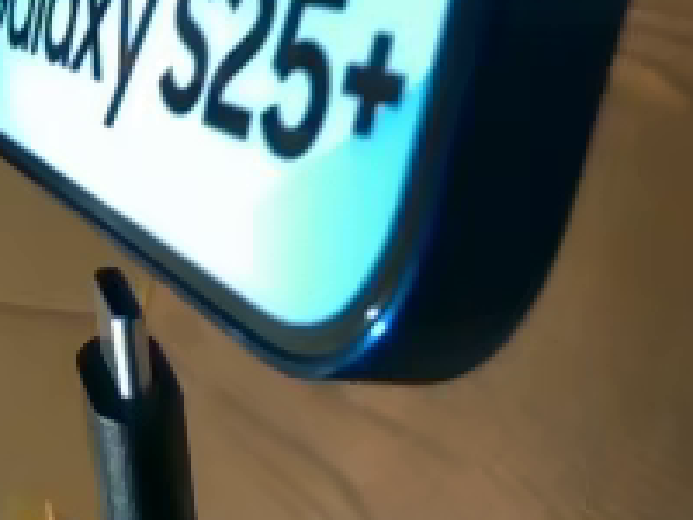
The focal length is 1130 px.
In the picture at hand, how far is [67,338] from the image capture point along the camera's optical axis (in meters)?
0.934

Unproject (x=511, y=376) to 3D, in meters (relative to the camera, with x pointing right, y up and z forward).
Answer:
(0.071, -0.052, 0.531)

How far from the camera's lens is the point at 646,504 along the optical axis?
1.495 feet

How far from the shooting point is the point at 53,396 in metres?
0.944

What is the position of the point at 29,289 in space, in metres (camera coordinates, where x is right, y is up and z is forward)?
(-0.264, -0.025, 0.907)

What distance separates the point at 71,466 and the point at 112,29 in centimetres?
93.6

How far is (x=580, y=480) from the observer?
0.487 metres

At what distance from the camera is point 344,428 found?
648mm

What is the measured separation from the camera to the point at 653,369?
0.463 m

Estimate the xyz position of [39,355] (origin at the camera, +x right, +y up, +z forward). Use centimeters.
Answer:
(-26.1, -8.1, 92.8)

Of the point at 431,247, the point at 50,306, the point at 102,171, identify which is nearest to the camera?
the point at 431,247

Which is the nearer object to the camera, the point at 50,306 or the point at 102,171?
the point at 102,171

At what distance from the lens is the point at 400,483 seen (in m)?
0.595

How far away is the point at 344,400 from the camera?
2.138 ft

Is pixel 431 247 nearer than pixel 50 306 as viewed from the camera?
Yes

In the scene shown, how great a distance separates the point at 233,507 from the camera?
752 mm

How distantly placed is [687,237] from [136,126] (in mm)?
403

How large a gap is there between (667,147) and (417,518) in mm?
224

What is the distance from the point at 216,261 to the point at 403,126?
0.70 inches

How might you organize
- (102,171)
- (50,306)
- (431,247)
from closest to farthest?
(431,247)
(102,171)
(50,306)

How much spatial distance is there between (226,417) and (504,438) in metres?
0.293
